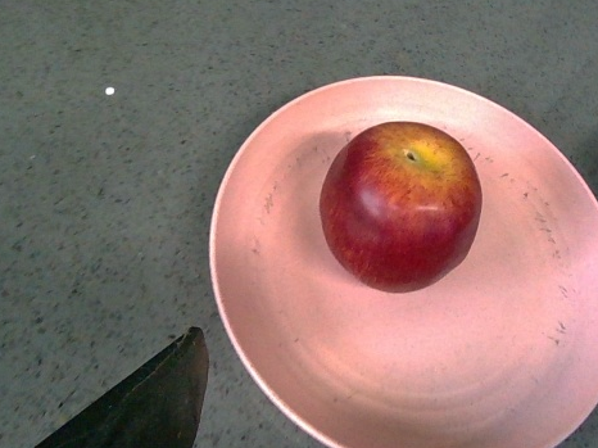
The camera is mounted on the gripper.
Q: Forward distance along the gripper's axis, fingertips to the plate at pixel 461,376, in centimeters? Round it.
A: Around 11 cm forward.
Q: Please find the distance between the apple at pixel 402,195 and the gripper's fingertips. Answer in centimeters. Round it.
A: Looks like 13 cm.
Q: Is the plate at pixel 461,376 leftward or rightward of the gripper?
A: Hmm, right.
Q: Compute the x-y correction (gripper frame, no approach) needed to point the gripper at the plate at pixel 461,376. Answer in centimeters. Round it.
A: Shift 4 cm right and 12 cm down.
